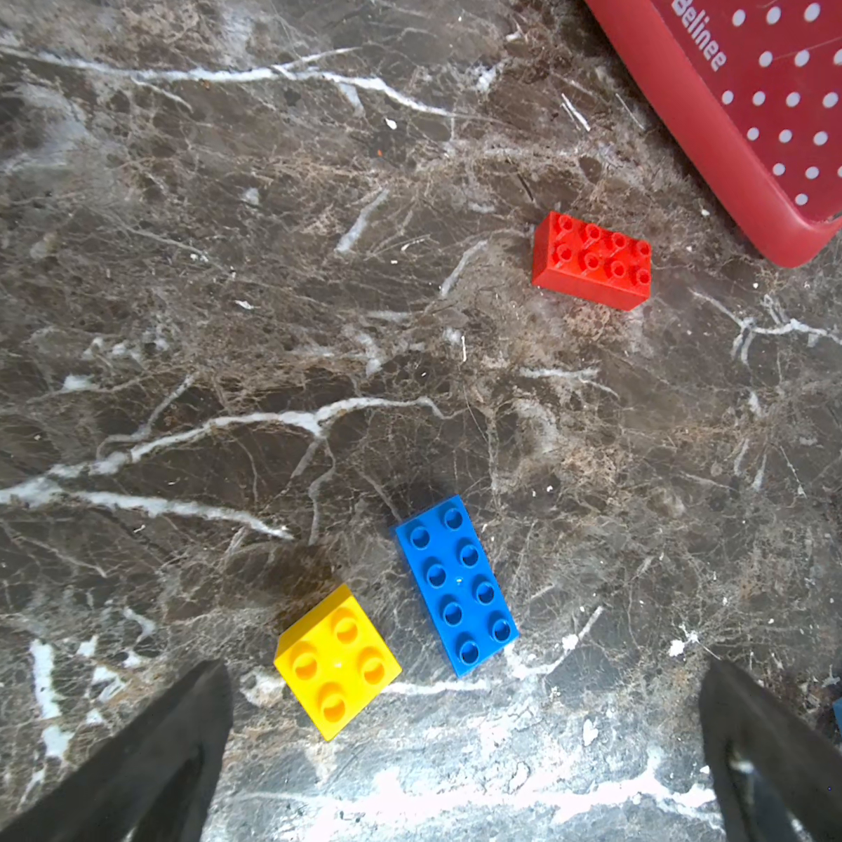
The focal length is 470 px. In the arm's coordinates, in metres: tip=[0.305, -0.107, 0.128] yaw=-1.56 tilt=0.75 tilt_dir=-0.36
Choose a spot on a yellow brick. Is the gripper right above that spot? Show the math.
Yellow brick: pixel (337, 660)
Where the gripper would land: (379, 606)
Gap right in the picture ≈ -0.020 m
Gap up in the picture ≈ -0.011 m
Picture right, in the arm's axes = (cos(yaw), sin(yaw)) = (cos(-1.56), sin(-1.56)) = (0.011, -1.000)
Picture up, in the arm's axes = (-sin(yaw), cos(yaw)) = (1.000, 0.011)
Move = gap right × picture right + gap up × picture up = -0.020 × (0.011, -1.000) + (-0.011) × (1.000, 0.011) = (-0.011, 0.020) m
Goal = tip + move = (0.305, -0.107) + (-0.011, 0.020) = (0.294, -0.087) m
Length of the move = √((-0.011)² + 0.020²) = 0.023 m
Lined up (within 0.02 m)? 0.023 ≥ 0.02, so no
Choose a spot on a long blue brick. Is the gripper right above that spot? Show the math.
Long blue brick: pixel (457, 583)
Where the gripper would land: (379, 606)
Gap right in the picture ≈ 0.029 m
Gap up in the picture ≈ 0.010 m
Picture right, in the arm's axes = (cos(yaw), sin(yaw)) = (cos(-1.56), sin(-1.56)) = (0.011, -1.000)
Picture up, in the arm's axes = (-sin(yaw), cos(yaw)) = (1.000, 0.011)
Move = gap right × picture right + gap up × picture up = 0.029 × (0.011, -1.000) + 0.010 × (1.000, 0.011) = (0.010, -0.029) m
Goal = tip + move = (0.305, -0.107) + (0.010, -0.029) = (0.315, -0.136) m
Length of the move = √(0.010² + (-0.029)²) = 0.031 m
Lined up (within 0.02 m)? 0.031 ≥ 0.02, so no
